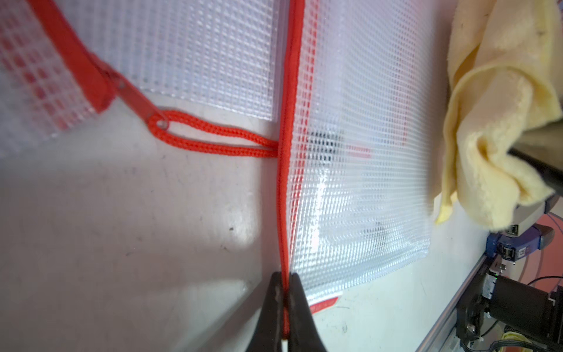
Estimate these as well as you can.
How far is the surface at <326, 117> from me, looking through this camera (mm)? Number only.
97
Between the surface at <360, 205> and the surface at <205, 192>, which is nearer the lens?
surface at <205, 192>
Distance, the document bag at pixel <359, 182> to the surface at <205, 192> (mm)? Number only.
86
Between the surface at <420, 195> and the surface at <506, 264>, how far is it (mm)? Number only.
319
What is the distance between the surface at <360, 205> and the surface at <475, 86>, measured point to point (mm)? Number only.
115
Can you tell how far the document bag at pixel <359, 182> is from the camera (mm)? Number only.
116
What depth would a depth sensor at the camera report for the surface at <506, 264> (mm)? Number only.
322
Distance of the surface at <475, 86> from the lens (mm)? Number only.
136
